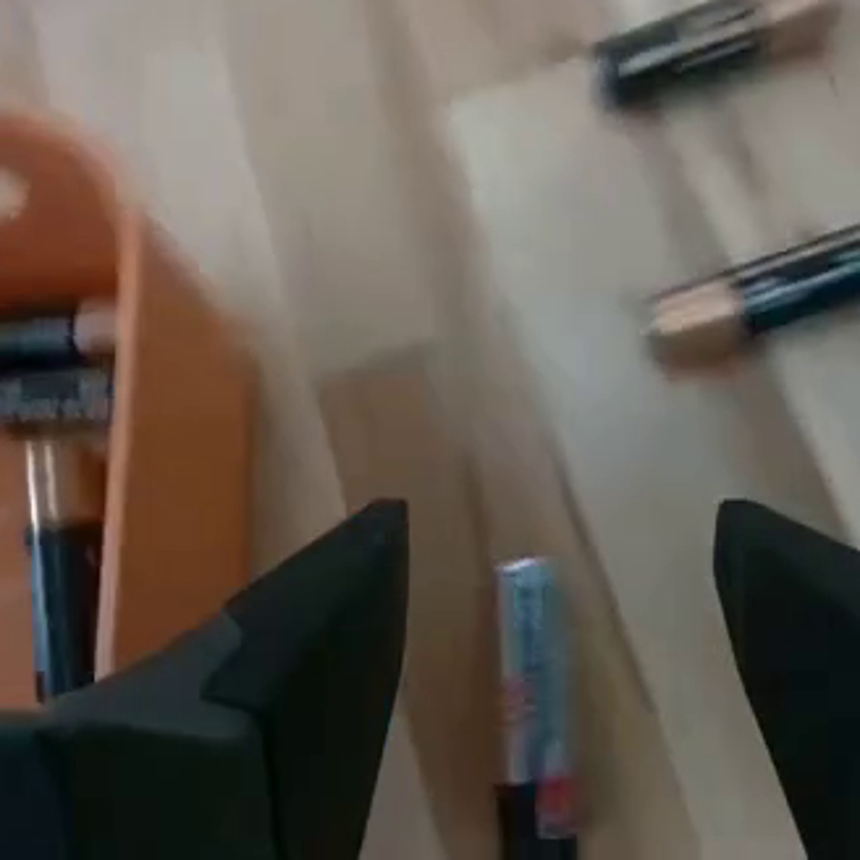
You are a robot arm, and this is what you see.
Claim one: the Duracell battery near (769,22) sits left of the silvery battery near (530,599). Claim two: the Duracell battery near (769,22) sits right of the silvery battery near (530,599). Which claim is false, the second claim or the first claim?
the first claim

If the picture were gradually cropped from its right side, which of the silvery battery near (530,599) or the Duracell battery near (769,22) would survive longer?
the silvery battery

